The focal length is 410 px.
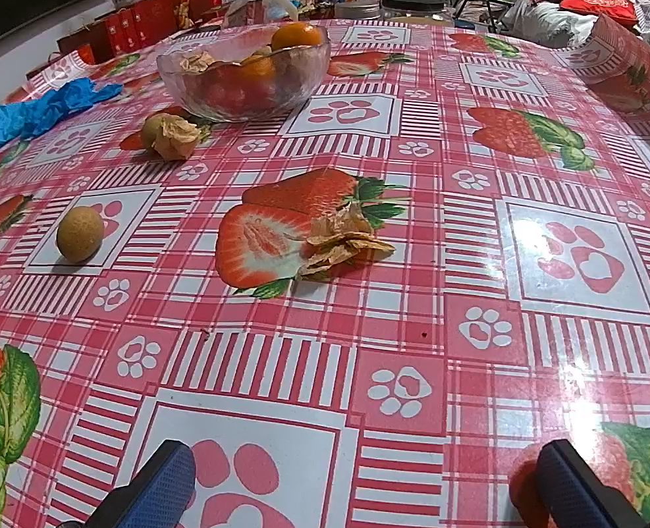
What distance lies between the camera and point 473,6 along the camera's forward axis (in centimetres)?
183.7

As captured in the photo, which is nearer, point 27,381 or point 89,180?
point 27,381

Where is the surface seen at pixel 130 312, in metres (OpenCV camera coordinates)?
(-0.081, 0.017, 0.155)

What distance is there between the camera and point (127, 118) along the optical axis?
318 mm

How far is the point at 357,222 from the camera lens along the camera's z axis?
0.171 meters

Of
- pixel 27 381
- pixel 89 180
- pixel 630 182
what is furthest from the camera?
pixel 89 180

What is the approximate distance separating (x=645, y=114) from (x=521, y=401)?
315 millimetres

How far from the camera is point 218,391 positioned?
0.126 meters

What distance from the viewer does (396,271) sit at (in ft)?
0.514

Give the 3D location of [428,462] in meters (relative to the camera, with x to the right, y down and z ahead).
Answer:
(0.029, 0.056, 0.103)

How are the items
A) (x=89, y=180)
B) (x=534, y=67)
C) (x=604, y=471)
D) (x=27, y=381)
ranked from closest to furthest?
(x=604, y=471) → (x=27, y=381) → (x=89, y=180) → (x=534, y=67)

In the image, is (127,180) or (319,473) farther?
(127,180)

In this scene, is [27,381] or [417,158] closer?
[27,381]

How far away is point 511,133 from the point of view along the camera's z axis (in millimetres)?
240

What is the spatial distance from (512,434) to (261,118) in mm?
245

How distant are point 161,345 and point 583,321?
0.530 ft

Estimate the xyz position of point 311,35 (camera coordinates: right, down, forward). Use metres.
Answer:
(-0.013, -0.171, 0.266)

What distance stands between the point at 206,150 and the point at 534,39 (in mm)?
2238

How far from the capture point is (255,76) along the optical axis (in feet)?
0.791

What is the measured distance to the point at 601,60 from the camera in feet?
1.135

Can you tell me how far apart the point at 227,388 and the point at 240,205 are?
0.099m

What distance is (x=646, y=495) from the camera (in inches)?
3.21

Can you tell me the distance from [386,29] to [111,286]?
44.6 cm
